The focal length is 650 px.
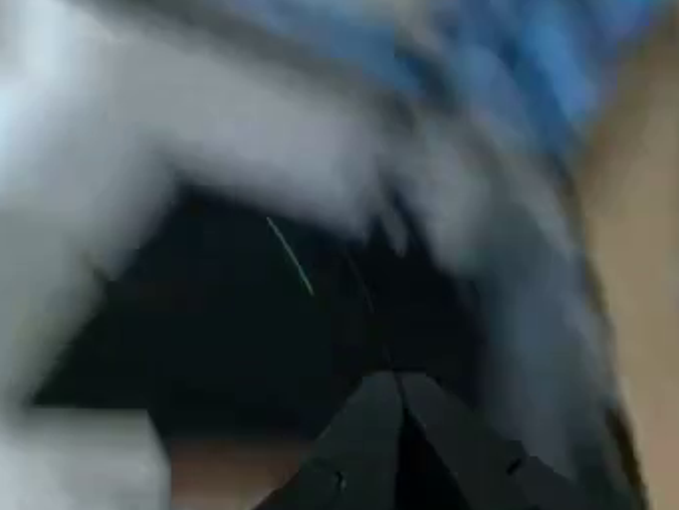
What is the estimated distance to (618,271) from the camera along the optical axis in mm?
491

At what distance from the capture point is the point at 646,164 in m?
0.501

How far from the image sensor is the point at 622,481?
410 mm

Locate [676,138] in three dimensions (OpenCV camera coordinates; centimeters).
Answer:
(24.6, -8.5, 47.5)

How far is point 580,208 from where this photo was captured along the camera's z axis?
0.580 metres

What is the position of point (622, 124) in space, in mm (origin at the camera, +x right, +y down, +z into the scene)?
(240, -110, 552)

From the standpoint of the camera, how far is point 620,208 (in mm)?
516

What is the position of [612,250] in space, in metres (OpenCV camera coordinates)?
(0.216, -0.004, 0.509)

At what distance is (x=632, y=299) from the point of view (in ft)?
1.521

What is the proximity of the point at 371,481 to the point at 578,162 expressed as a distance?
1.965ft

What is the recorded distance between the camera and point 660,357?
41.6 centimetres

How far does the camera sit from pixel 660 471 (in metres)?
0.384

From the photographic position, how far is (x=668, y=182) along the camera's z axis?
1.529 feet
